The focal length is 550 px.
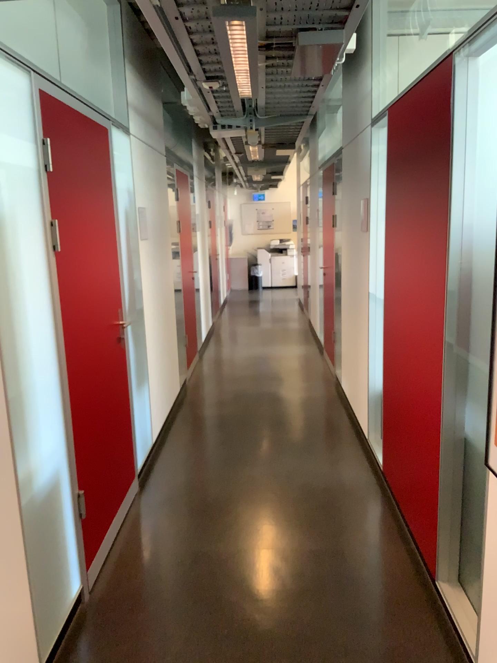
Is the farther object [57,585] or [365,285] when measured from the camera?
[365,285]

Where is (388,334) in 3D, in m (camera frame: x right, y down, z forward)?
(0.74, 0.05, 2.89)

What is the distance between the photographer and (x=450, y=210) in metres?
2.06

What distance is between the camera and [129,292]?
3457 mm

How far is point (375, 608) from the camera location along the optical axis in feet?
7.47

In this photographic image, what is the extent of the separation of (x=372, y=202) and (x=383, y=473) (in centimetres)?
168

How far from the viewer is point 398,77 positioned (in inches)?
130

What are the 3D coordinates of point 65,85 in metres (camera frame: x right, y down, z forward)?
(-1.10, -1.44, 3.33)

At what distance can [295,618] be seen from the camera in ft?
7.34

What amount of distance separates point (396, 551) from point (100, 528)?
142 cm

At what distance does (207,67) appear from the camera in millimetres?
2646

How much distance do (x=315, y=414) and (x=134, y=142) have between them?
8.17ft

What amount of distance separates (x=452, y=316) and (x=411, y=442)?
784 mm

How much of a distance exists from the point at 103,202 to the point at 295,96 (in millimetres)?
1297

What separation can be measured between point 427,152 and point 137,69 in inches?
83.5

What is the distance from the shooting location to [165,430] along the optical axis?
4.32 m

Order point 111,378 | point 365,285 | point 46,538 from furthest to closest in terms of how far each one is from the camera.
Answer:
point 365,285 → point 111,378 → point 46,538

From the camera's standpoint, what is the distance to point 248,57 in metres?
2.31

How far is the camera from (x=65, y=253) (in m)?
2.26

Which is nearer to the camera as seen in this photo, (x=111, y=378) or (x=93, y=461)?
(x=93, y=461)

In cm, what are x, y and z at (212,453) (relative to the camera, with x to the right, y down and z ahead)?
(-25, 90, 385)

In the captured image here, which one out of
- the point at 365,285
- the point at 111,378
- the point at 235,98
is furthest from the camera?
the point at 365,285
